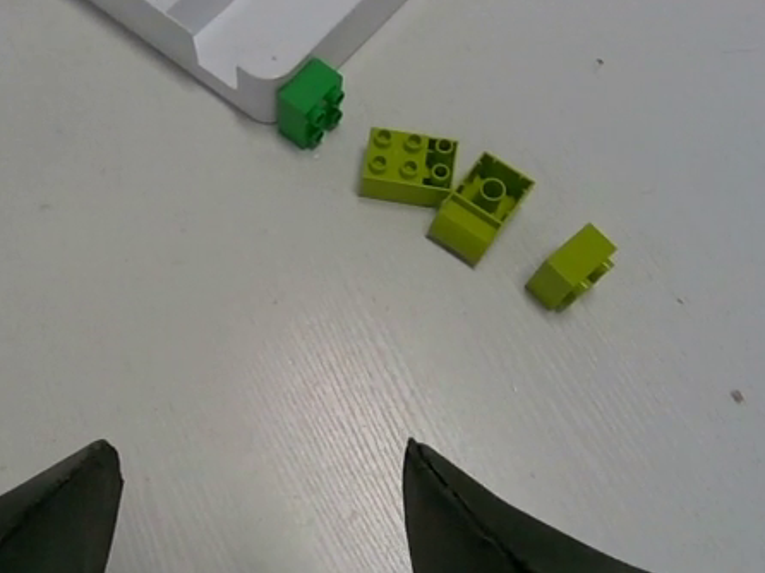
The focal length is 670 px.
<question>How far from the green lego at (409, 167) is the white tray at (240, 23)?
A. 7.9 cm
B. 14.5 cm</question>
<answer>B</answer>
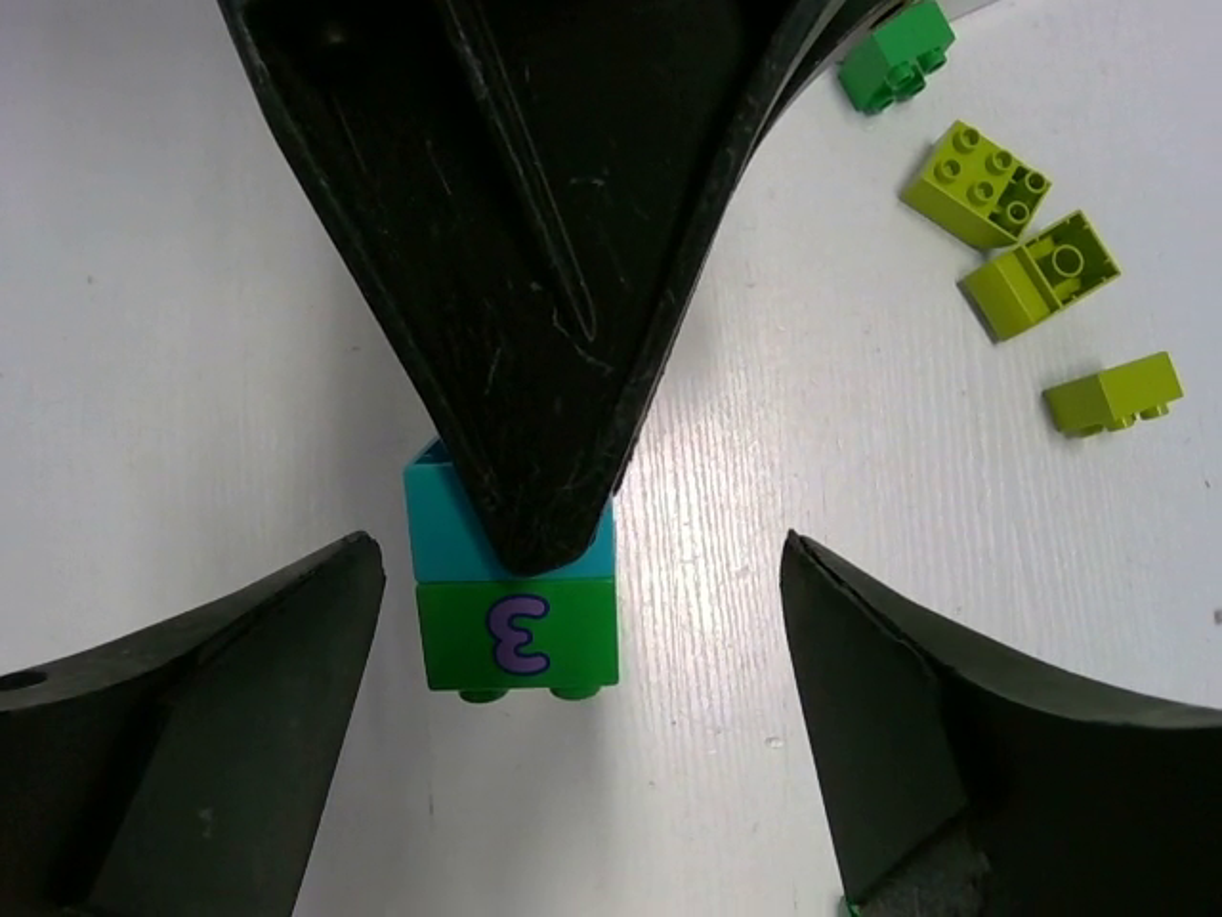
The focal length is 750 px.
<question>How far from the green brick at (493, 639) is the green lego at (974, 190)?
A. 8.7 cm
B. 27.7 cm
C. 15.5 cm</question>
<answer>B</answer>
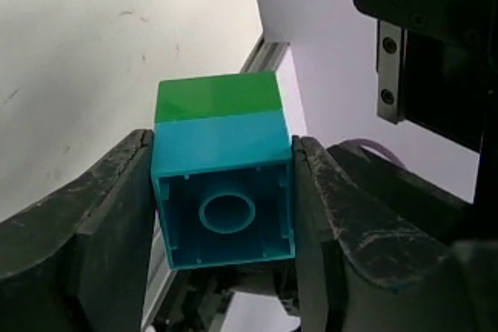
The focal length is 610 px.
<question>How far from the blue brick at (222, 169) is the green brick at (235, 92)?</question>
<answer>2.8 cm.</answer>
